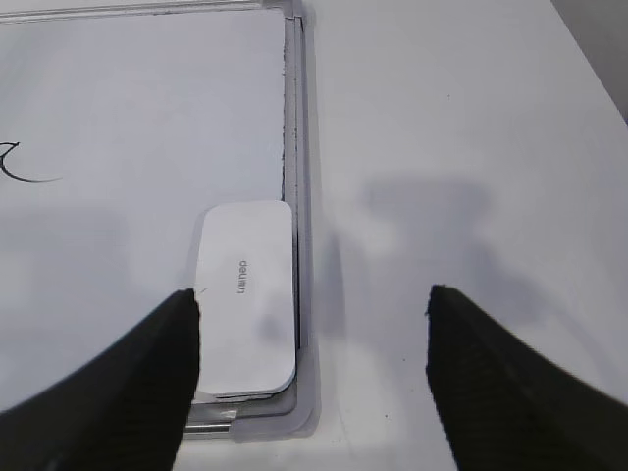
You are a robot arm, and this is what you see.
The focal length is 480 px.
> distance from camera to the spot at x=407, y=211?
The camera is 37.8 cm from the spot at x=407, y=211.
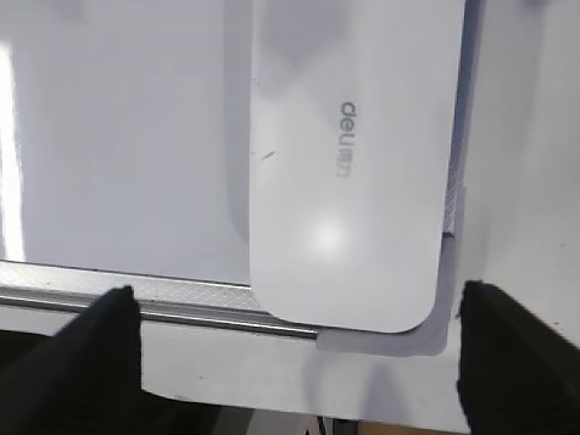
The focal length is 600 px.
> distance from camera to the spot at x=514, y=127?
The camera is 21.7 cm from the spot at x=514, y=127.
